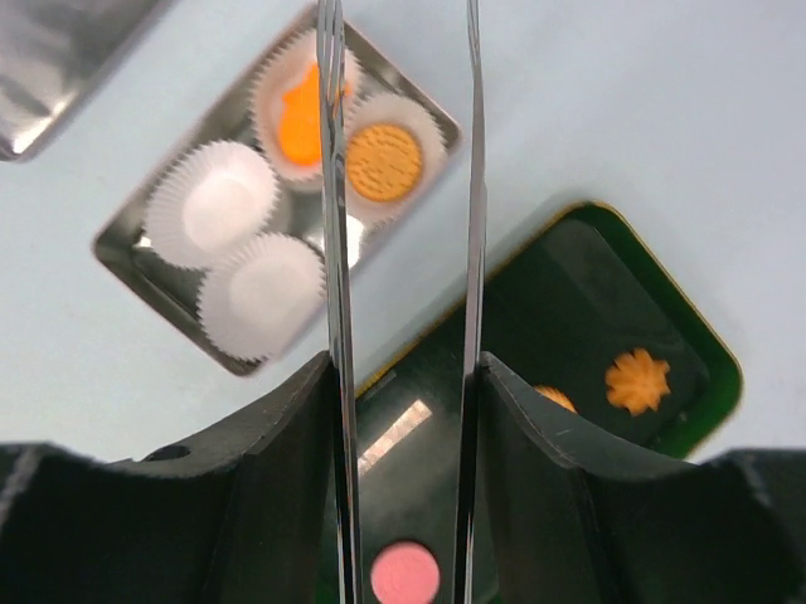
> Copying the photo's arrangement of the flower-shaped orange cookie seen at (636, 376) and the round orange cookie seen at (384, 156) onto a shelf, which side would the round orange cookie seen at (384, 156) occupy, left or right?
left
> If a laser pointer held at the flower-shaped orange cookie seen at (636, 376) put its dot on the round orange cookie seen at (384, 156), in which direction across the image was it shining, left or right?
left
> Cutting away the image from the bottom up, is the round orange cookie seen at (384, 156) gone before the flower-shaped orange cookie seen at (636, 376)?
no
